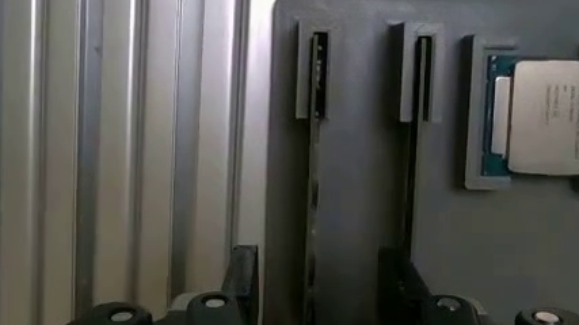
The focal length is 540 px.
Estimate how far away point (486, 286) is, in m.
0.211
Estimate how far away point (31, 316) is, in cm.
21.9
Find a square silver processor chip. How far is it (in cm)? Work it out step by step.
Position in the image: (562, 96)
Opposite edges: (557, 174), (565, 61)
Size in pixels = √((565 − 557)² + (174 − 61)²) = 113 px
Real size ≈ 4.2 cm
Depth = focal length × real size ÷ size in pixels = 540 × 4.2 ÷ 113 = 20.1 cm
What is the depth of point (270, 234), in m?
0.214
